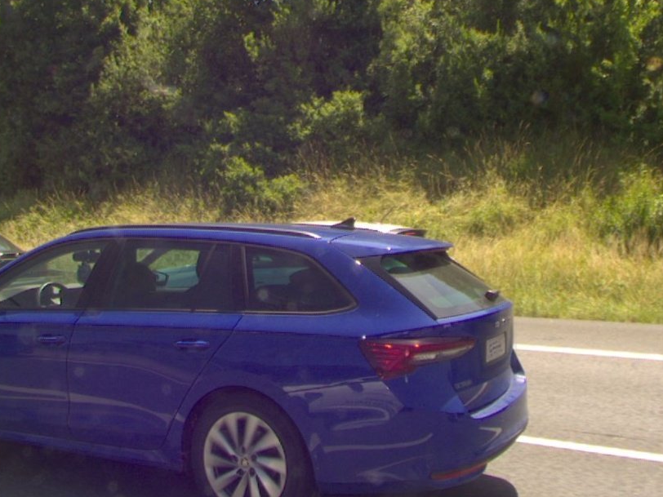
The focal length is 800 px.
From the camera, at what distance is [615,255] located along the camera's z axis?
47.9 feet

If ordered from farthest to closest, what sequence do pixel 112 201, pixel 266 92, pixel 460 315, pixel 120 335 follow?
pixel 266 92, pixel 112 201, pixel 120 335, pixel 460 315

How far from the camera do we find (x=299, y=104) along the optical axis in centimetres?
2360

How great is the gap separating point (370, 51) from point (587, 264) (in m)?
11.8

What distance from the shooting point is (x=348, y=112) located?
2248 centimetres

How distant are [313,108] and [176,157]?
503 cm

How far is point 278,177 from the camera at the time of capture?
75.1 feet

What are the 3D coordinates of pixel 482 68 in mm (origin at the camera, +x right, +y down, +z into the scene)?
(3900, -4542, 21434)

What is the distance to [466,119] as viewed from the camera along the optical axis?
21.6 m

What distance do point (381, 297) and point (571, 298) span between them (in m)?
10.4

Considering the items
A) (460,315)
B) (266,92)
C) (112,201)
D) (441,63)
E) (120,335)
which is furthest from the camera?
(266,92)

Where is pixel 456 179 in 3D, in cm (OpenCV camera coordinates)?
(305, -165, 2048)

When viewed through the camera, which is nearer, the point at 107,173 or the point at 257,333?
the point at 257,333

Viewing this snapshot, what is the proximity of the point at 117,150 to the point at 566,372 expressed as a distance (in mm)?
19519

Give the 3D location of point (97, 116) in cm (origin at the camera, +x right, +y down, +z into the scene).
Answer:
(-792, -429, 2629)

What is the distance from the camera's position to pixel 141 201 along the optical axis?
24.0 metres

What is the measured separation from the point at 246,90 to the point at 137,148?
4.23m

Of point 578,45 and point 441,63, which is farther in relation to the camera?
point 441,63

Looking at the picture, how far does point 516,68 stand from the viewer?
2144cm

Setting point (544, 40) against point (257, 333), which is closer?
point (257, 333)

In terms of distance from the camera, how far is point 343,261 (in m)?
3.95

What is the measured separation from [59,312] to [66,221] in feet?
66.0

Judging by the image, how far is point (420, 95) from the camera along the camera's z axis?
22.3 metres
